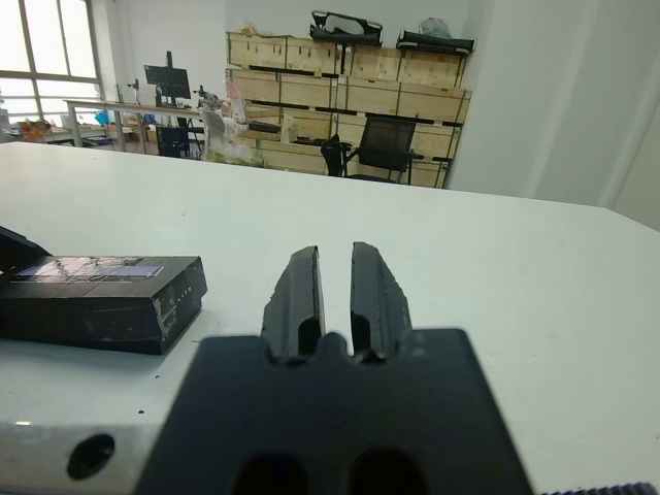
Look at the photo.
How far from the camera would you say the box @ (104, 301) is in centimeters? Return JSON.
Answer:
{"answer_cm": 14.8}
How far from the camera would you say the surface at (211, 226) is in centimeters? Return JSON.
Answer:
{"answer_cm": 33.9}
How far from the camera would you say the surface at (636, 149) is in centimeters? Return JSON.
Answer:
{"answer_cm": 200.8}
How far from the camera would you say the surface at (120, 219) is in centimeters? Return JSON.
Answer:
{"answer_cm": 33.3}
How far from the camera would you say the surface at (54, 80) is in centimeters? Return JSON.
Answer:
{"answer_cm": 354.4}
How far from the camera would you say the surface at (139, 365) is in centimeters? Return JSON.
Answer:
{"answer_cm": 15.2}
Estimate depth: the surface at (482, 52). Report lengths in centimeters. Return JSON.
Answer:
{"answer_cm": 208.1}
